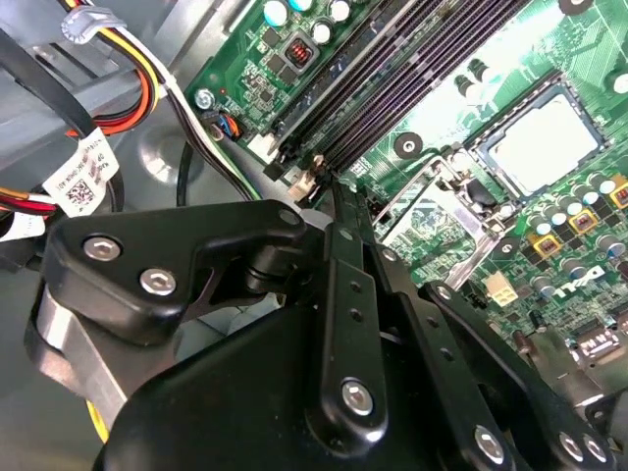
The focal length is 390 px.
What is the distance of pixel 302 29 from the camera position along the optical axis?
13.6cm

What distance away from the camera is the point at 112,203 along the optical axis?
114mm

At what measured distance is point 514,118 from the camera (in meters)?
0.15

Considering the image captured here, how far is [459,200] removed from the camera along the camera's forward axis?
17.2 cm

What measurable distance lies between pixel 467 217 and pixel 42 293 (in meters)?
0.16

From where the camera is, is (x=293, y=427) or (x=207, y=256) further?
(x=207, y=256)

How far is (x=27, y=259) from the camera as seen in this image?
0.13 metres

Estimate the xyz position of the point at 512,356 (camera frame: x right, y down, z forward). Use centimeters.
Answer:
(5.3, 3.3, 10.2)

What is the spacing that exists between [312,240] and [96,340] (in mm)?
65

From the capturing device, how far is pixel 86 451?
0.16 m

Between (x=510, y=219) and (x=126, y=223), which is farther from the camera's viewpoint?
(x=510, y=219)

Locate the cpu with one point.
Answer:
(546, 147)

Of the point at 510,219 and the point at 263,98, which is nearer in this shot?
the point at 263,98

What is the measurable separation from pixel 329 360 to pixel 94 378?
0.136 ft

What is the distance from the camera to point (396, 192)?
17.6 centimetres

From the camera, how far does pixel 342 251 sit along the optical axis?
0.360 feet

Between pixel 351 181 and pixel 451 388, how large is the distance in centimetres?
11.2

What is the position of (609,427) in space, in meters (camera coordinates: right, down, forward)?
(0.127, 0.083, 0.165)
